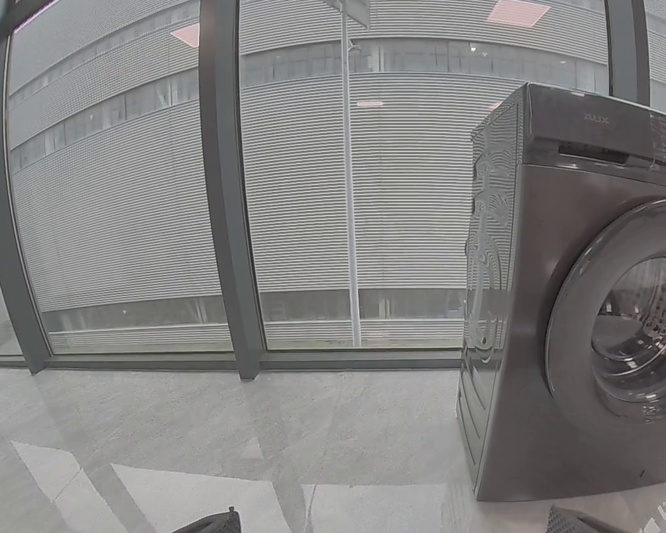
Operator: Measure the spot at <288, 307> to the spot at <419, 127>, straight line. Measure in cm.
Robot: 85.6 centimetres
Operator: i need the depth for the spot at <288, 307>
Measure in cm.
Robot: 137.6 centimetres
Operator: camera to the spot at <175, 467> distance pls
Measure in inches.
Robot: 32.0 inches
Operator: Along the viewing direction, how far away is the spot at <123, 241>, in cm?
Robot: 142.0 centimetres
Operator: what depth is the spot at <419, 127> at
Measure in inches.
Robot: 44.9 inches
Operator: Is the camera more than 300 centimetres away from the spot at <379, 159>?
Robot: no
